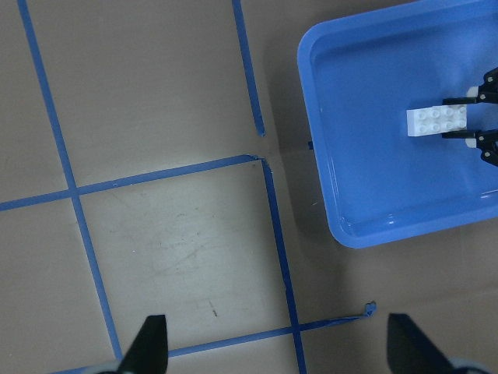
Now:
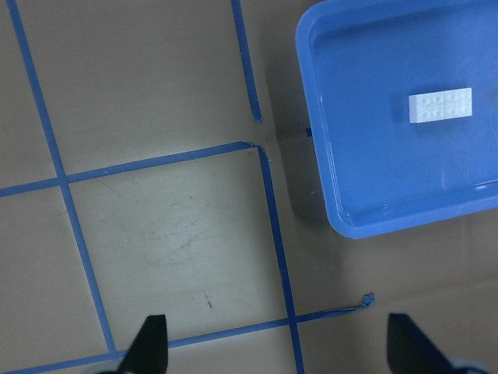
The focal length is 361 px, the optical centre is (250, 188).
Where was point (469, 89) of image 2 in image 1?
[464, 105]
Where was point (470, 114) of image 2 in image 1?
[465, 128]
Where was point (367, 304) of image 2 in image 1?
[369, 312]
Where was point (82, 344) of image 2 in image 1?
[91, 351]
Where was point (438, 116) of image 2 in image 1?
[435, 130]
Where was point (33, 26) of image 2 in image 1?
[47, 45]
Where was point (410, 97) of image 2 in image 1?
[408, 112]
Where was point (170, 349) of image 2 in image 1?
[176, 356]
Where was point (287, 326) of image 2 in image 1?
[290, 334]
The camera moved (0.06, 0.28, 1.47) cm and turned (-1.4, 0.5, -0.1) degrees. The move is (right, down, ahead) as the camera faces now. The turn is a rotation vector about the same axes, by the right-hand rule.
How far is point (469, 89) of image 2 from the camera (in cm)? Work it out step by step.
In image 1: (464, 105)
Lens distortion: small
Corrected for the turn = (464, 105) rotated by (1.4, -0.5, 0.1) degrees = (461, 96)
Disparity in x = 461 - 469 = -8 px, too small to triangulate
Estimated depth ~ 41.0 cm
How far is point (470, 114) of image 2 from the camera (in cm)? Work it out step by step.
In image 1: (465, 128)
Lens distortion: small
Corrected for the turn = (465, 128) rotated by (1.4, -0.5, 0.1) degrees = (462, 120)
Disparity in x = 462 - 470 = -8 px, too small to triangulate
Estimated depth ~ 41.6 cm
